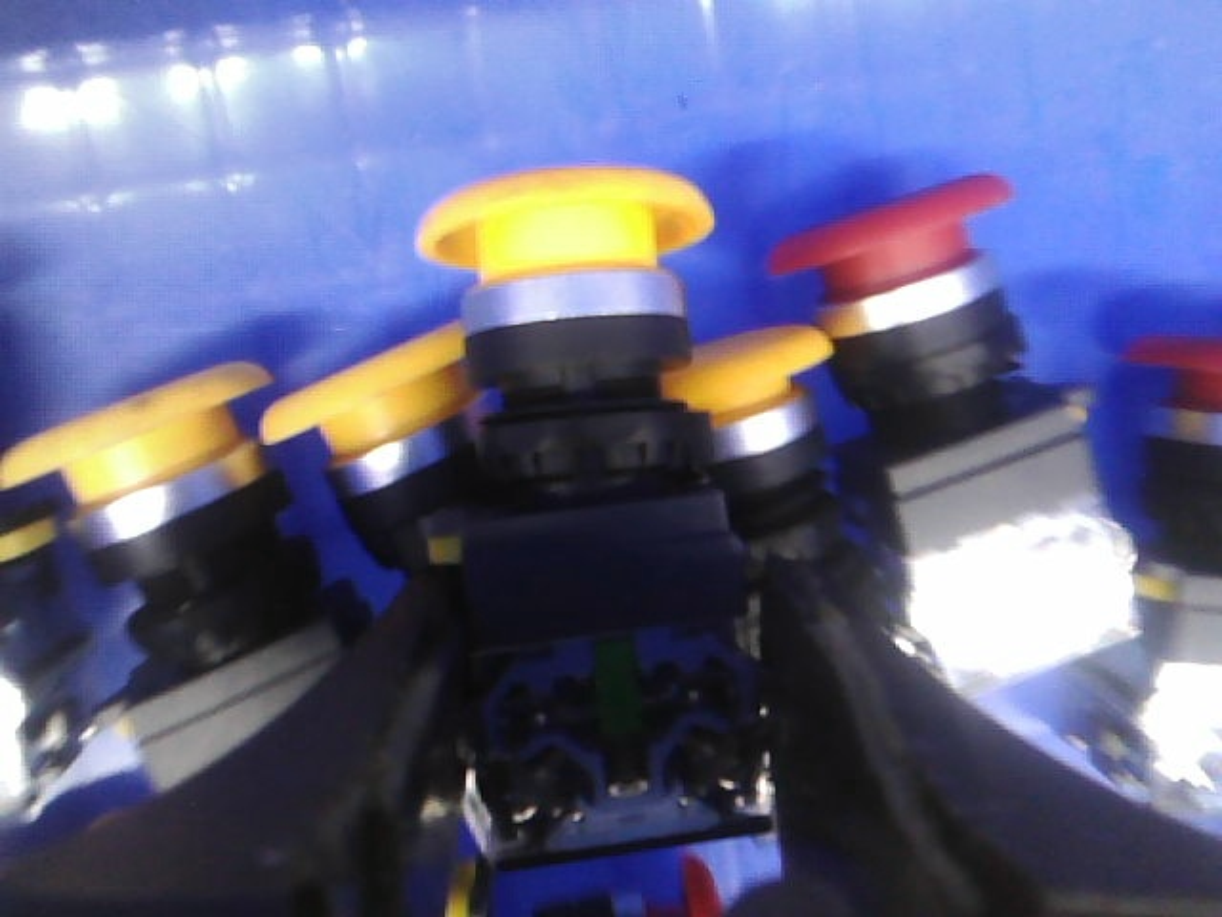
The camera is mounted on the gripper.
**What would the yellow button at pixel (579, 218) measure tip to tip? Write numbers in words.**
four centimetres

